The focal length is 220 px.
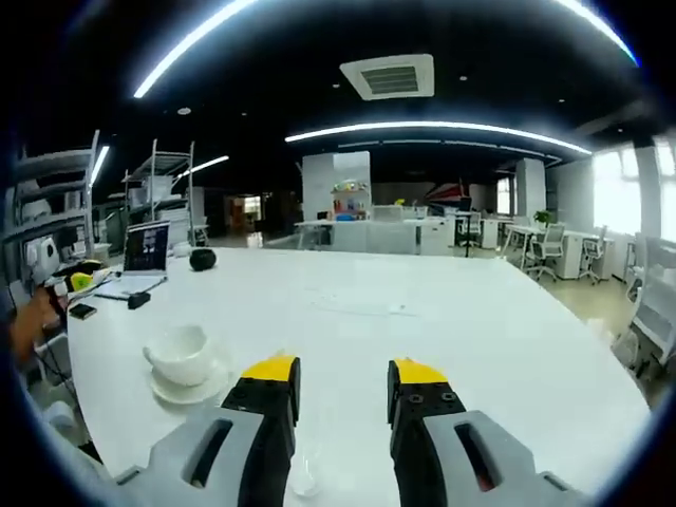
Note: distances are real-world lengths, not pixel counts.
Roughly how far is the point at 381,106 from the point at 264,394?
3.546 meters

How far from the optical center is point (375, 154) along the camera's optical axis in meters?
5.149

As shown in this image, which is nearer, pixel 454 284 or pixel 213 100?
pixel 454 284

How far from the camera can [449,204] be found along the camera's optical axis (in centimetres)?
504.2

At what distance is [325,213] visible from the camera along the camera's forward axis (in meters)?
5.478

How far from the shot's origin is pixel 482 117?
2.548 meters

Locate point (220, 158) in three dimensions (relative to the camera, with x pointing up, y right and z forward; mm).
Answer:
(2323, -2978, 4464)

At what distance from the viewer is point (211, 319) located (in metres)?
0.442

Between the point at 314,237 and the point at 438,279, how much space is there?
381.9 cm

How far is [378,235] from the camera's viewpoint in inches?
45.86

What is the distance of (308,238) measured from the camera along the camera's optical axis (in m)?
4.132

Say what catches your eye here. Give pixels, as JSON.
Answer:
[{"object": "cup", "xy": [182, 353]}]

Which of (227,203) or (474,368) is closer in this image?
(474,368)

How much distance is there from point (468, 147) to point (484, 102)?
2.311 m

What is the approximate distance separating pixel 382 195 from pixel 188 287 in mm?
5128

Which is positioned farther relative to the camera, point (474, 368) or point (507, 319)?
point (507, 319)

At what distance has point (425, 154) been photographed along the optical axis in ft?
16.353

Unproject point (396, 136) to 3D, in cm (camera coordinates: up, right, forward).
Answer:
(257.6, 116.7, 429.6)
